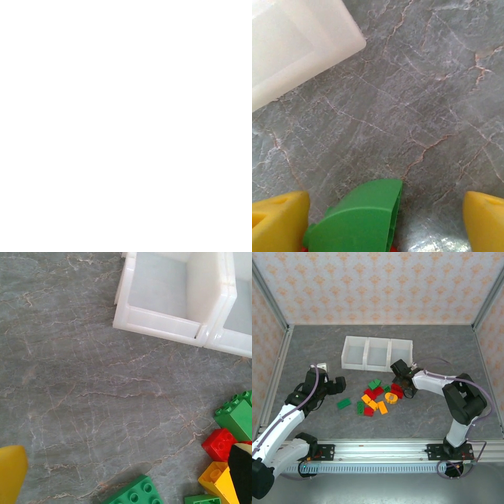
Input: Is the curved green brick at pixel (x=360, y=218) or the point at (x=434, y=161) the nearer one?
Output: curved green brick at pixel (x=360, y=218)
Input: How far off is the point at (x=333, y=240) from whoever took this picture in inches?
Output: 3.0
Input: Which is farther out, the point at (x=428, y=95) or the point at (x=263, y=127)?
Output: point at (x=263, y=127)
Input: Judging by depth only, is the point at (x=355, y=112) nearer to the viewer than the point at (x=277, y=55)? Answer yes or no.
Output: no
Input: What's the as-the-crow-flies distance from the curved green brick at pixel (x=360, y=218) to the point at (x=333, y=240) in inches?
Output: 0.6
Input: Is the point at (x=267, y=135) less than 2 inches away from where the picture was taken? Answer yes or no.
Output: no
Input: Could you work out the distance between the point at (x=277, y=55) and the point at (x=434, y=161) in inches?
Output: 3.0
